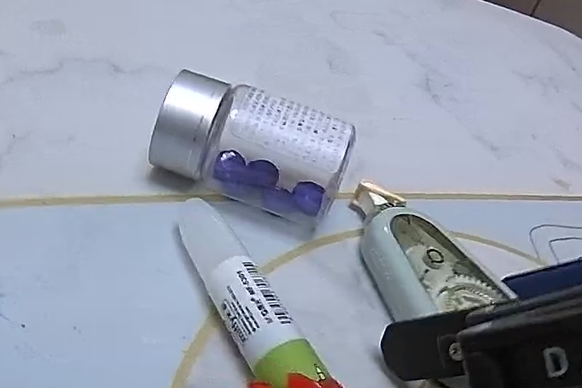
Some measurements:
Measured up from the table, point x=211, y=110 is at 35 millimeters.
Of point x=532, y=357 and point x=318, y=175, point x=532, y=357 is higher.
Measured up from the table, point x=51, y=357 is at 0 millimeters.
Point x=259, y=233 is 0 millimeters above the table.
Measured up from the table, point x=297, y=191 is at 19 millimeters.
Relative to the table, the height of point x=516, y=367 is 65 millimeters.
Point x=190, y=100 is 36 millimeters above the table.
